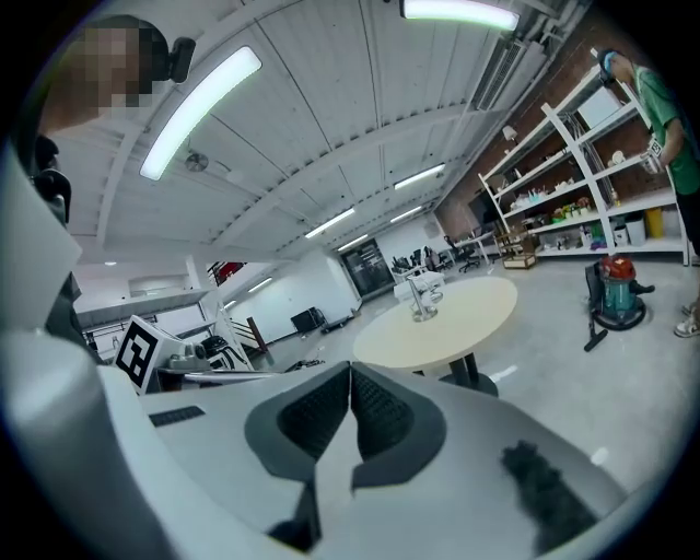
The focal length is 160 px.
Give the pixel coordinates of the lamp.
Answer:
[421, 300]

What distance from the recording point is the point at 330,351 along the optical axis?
327.3cm

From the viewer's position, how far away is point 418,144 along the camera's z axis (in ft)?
8.084

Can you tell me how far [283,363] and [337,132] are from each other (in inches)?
161.41

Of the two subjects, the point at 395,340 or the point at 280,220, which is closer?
the point at 395,340

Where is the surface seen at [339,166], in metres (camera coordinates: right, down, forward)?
(-0.206, -1.866, 2.373)

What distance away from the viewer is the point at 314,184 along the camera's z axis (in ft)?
8.354

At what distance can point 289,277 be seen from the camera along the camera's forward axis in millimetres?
5022

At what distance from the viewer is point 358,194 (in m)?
3.584

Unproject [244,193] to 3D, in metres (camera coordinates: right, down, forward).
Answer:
(-1.523, -1.241, 1.920)

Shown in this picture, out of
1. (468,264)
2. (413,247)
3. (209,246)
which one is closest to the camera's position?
(209,246)

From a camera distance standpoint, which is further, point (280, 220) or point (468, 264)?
point (468, 264)

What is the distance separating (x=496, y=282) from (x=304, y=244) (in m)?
4.503

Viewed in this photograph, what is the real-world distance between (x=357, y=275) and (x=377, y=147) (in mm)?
3713

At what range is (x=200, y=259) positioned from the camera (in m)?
2.164

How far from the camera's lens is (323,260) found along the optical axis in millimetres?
4870

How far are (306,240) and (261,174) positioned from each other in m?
2.711

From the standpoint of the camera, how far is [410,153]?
106.06 inches
